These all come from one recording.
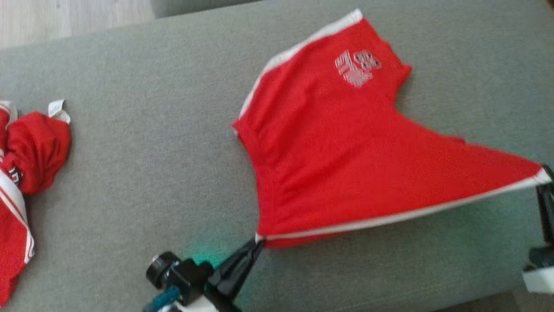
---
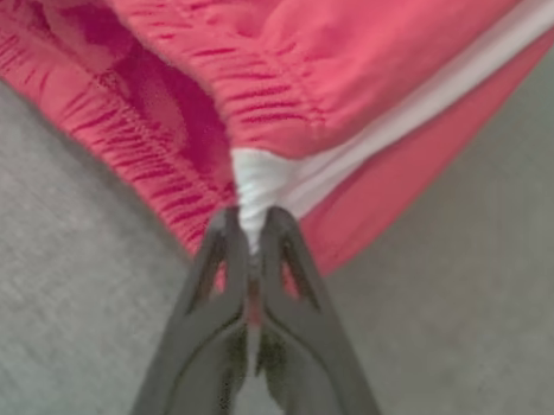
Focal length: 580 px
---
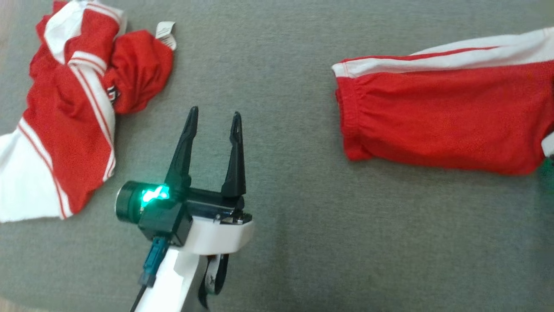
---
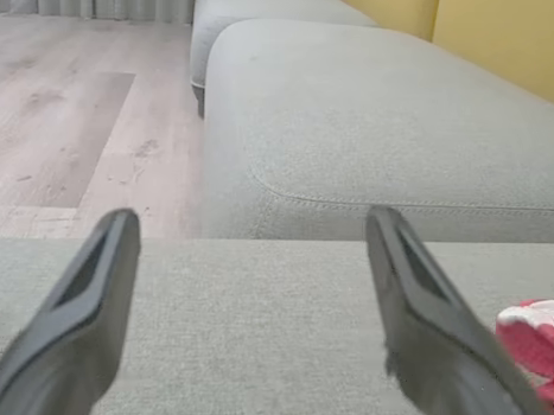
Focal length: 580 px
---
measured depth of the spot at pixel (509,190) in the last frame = 616 mm
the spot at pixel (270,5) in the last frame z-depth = 1802 mm
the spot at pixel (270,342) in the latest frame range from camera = 290 mm
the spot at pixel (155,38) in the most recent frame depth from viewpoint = 2945 mm
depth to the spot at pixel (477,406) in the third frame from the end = 158 mm
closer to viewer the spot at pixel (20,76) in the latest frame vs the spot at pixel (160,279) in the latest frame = The spot at pixel (160,279) in the latest frame
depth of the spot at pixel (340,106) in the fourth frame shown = 757 mm
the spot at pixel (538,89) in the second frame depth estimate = 290 mm
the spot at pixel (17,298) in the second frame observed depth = 121 mm
